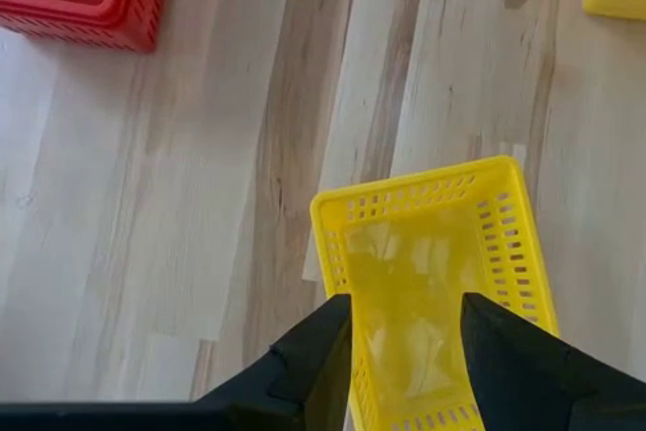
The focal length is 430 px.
Operator: Left or right of the gripper: the red basket at (99, 21)?
Robot: left
Operator: How far should the end effector advance along its axis to be level with the red basket at (99, 21), in centimeters?
Robot: about 14.0 centimetres
Operator: In the tool frame, what's the up-or-down component of the offset to the red basket at (99, 21) from the tool axis, in centimeters?
Robot: up: 8.6 centimetres
